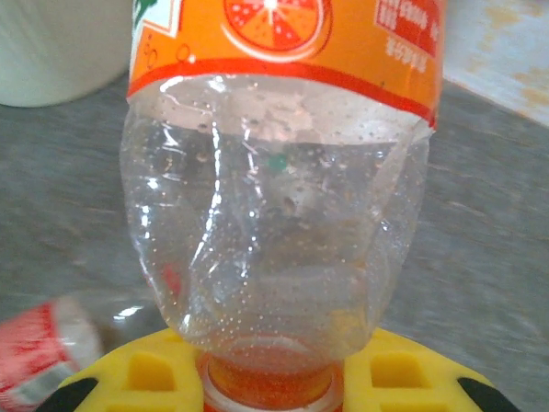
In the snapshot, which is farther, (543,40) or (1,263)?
(543,40)

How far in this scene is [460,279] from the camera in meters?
0.301

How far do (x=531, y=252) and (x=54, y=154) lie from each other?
0.472 metres

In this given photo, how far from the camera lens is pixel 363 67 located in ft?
0.200

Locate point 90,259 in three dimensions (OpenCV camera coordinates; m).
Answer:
(-0.162, 0.047, 0.314)

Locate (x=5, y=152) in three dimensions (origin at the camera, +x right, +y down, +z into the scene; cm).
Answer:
(-28.6, -5.7, 37.8)

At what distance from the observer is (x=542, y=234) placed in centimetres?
32.0

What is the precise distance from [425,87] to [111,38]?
1.406 feet

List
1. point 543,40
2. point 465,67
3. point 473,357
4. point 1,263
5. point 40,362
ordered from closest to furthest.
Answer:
point 40,362 < point 473,357 < point 1,263 < point 543,40 < point 465,67

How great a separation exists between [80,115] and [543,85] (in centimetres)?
49.8

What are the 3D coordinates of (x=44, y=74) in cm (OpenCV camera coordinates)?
(-24.3, -14.0, 37.6)

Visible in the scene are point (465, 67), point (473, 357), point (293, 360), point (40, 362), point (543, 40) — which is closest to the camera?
point (293, 360)

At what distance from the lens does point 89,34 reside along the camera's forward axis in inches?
14.72

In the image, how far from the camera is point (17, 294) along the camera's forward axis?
299 mm

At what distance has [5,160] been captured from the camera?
373mm

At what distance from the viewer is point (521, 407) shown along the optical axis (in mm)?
253

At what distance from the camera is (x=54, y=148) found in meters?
0.380

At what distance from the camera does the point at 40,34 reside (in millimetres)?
343

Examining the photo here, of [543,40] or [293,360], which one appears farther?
[543,40]

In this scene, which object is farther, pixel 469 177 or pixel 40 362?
pixel 469 177

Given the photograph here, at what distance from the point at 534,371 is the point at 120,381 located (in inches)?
12.28

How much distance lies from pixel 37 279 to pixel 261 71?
0.330 metres

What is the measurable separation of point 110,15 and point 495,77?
427mm
